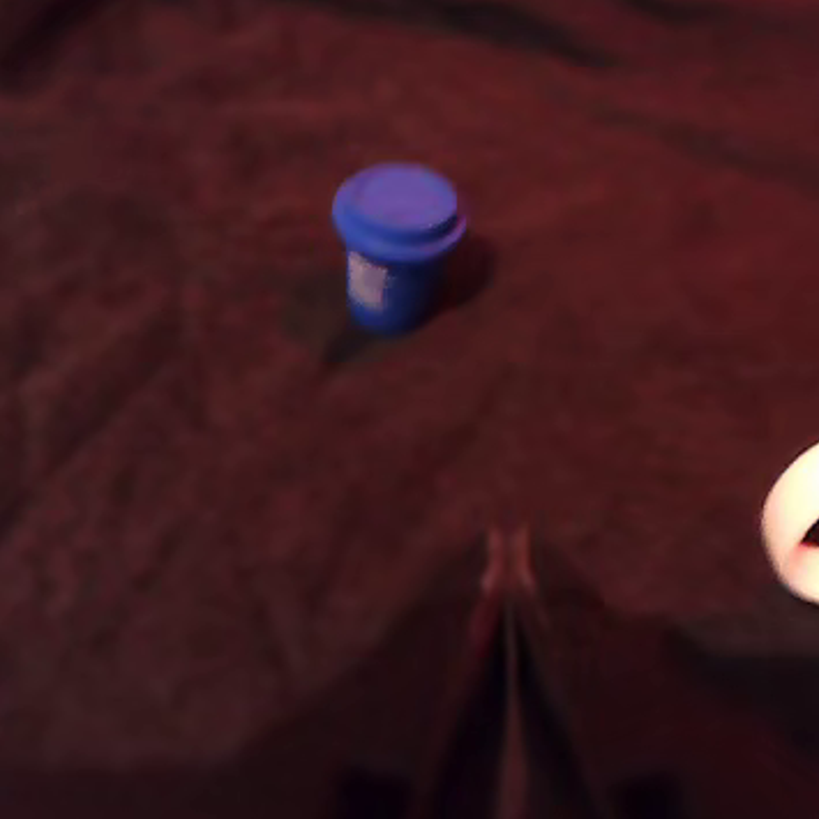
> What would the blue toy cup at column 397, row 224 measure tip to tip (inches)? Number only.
1.8
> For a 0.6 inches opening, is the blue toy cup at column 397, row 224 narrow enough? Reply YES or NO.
NO
